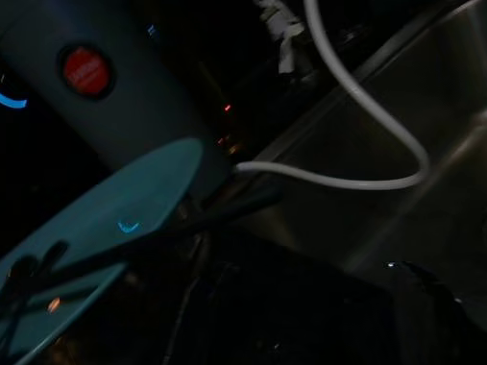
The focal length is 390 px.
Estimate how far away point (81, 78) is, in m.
0.336
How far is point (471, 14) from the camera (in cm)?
53.9
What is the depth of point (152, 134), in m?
0.372
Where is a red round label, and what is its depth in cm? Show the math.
Position in the image: (86, 72)
Edge pixels: (69, 84), (104, 60)
Apparent size = √((104 - 69)² + (84 - 60)²) = 42 px
Actual size ≈ 3.6 cm
Distance = focal length · actual size / apparent size = 390 · 3.6 / 42 = 33.4 cm
